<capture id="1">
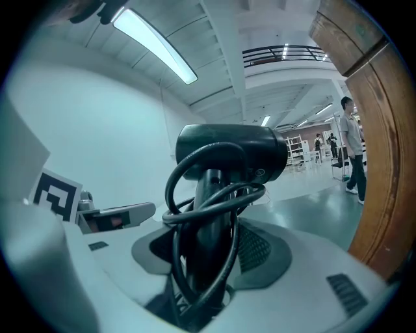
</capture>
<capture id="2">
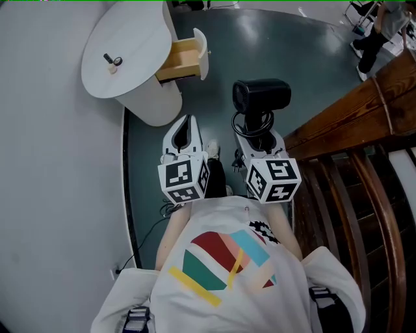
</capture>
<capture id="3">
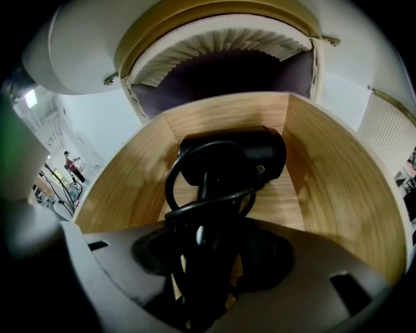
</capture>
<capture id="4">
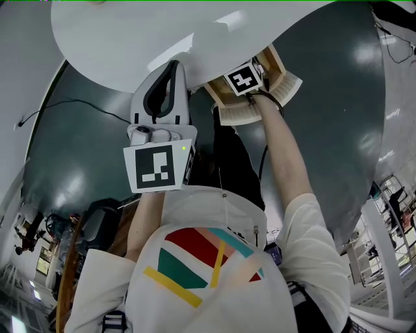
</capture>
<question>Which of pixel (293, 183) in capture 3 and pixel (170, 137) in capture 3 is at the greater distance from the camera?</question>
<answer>Probably pixel (170, 137) in capture 3.</answer>
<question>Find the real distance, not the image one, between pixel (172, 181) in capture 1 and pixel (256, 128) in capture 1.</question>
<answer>That's roughly 11.7 cm.</answer>
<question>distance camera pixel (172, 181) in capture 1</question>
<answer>Roughly 8.5 cm from the viewpoint.</answer>
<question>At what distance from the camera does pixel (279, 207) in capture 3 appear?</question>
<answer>The depth is 10.3 cm.</answer>
